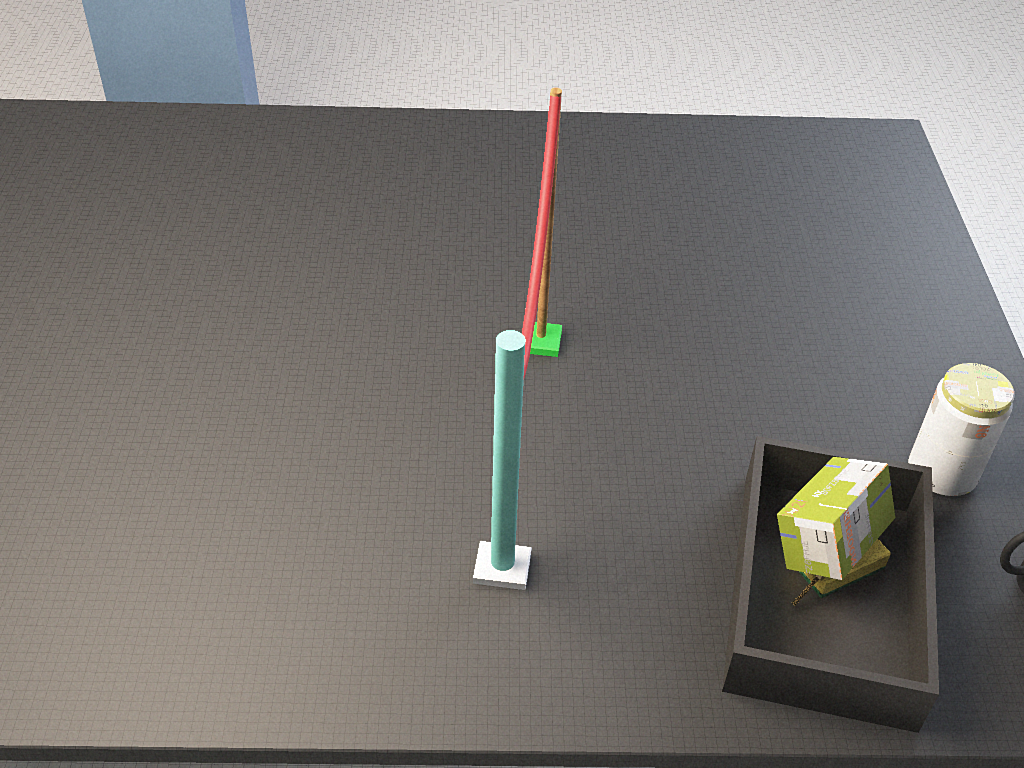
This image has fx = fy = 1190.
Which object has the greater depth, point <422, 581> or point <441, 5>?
Point <441, 5>, I'd say.
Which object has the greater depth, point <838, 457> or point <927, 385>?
Point <927, 385>, I'd say.
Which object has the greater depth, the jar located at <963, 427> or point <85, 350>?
Point <85, 350>, I'd say.
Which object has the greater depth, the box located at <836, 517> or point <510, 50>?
Point <510, 50>, I'd say.
